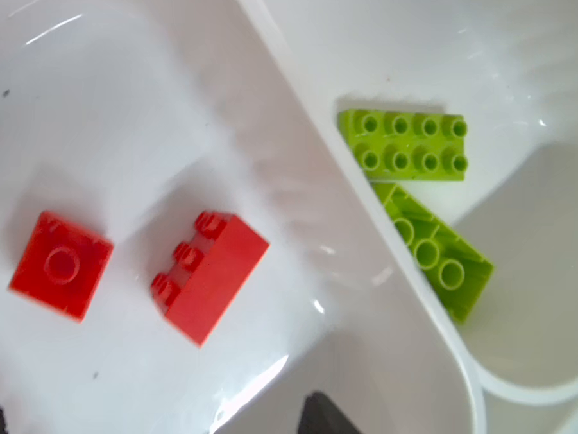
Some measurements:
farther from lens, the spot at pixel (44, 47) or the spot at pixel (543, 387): The spot at pixel (543, 387).
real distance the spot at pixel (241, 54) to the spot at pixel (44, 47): 9 cm.
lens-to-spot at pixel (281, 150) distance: 18 cm.
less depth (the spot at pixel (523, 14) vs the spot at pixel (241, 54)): The spot at pixel (241, 54).
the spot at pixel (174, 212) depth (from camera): 20 cm.
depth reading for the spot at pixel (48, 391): 17 cm.
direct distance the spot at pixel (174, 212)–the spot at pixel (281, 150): 6 cm.
